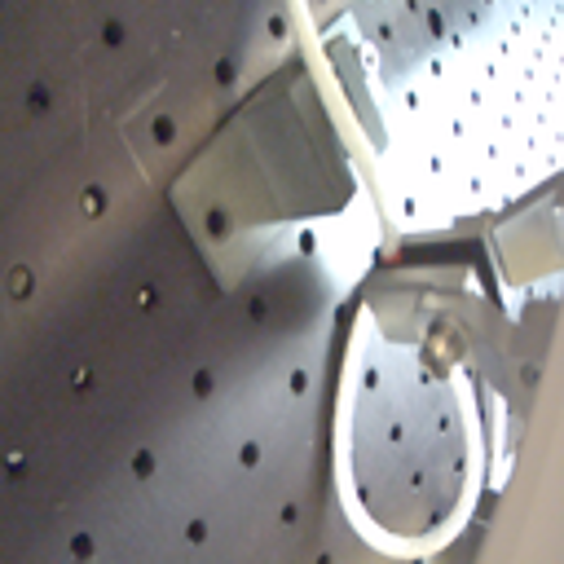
Of the two, the surface at <270, 41> and the surface at <147, 266>, which is closest to the camera?
surface at <147, 266>
Could you check which is nearer to the camera, the surface at <315, 257> or the surface at <15, 262>?
surface at <15, 262>
Depth estimate for the metal fixture @ <262, 165>, please. In millimeters, please. Digits only.
133
What is the distance between the camera and the surface at <332, 381>? In millimeters, please. Digits only.
159
